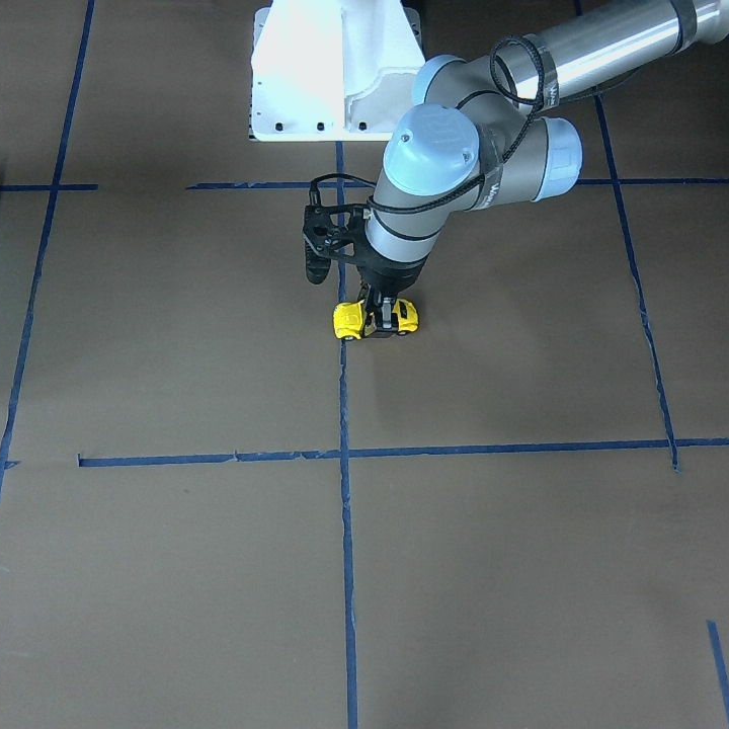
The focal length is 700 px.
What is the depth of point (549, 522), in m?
0.81
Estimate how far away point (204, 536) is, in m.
0.79
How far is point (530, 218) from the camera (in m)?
0.98
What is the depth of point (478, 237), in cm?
96.9
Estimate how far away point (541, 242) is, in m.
0.97
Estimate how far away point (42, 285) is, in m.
0.91
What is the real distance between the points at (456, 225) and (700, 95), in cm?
46.9
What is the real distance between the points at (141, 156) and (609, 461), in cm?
76.7
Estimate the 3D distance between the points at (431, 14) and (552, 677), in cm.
99.2
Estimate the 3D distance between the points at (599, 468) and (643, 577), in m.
0.13
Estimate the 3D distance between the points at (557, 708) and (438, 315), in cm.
47.8
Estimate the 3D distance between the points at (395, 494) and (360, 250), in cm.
28.7
